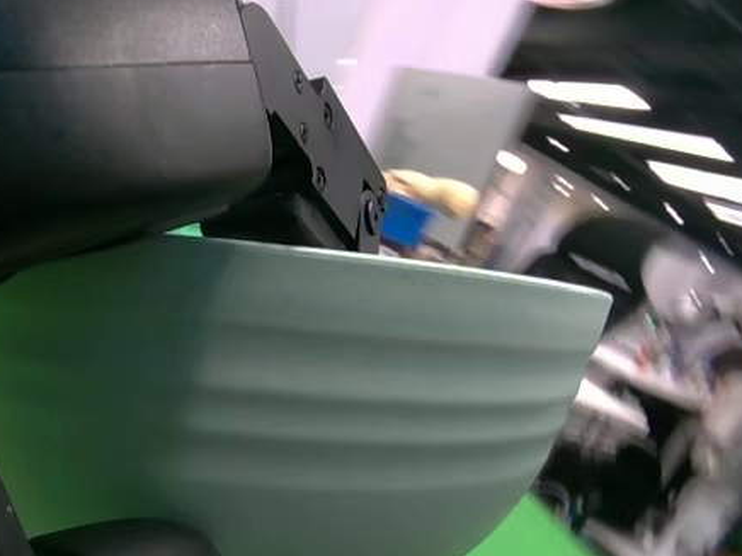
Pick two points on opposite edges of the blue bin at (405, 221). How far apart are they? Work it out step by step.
Real size ≈ 7.4 cm
Edges: (398, 243), (412, 201)
Size in pixels = √((412 - 398)² + (243 - 201)²) = 44 px
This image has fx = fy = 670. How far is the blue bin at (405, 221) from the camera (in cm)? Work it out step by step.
Distance from the camera = focal length × real size / size in pixels = 670 × 7.4 / 44 = 112.7 cm
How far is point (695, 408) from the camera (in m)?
2.625
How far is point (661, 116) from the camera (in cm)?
490.7
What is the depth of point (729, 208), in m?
4.851
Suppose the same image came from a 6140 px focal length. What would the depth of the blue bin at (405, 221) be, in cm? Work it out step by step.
Distance from the camera = focal length × real size / size in pixels = 6140 × 7.4 / 44 = 1032.6 cm
